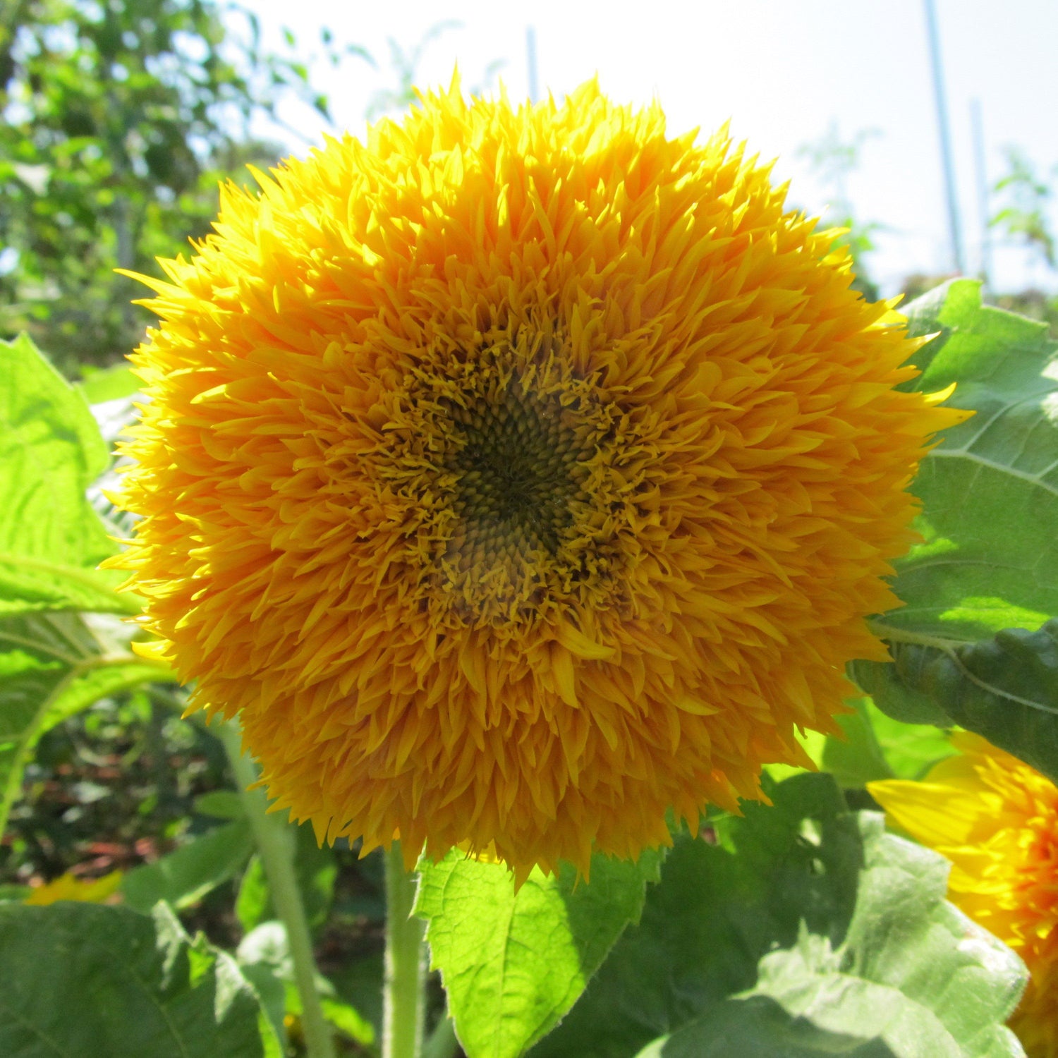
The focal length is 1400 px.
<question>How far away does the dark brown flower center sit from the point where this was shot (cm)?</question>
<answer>25.1 cm.</answer>
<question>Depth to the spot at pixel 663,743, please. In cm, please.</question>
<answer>22.2 cm.</answer>
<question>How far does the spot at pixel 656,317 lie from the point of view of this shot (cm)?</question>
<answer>22.2 cm.</answer>
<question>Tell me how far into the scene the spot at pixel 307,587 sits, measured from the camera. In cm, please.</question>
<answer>22.4 cm.</answer>
